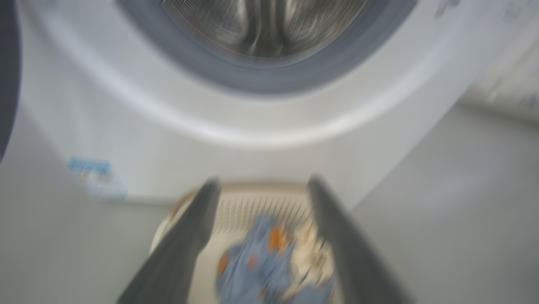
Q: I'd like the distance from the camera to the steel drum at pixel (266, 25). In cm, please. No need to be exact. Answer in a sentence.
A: Its depth is about 51cm.
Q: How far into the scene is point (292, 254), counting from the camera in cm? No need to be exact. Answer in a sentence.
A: It's about 36cm away.
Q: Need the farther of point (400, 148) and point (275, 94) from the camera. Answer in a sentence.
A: That would be point (400, 148).
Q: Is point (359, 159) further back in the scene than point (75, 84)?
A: yes
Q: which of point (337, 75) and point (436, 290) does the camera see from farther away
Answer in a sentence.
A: Point (436, 290) is farther.
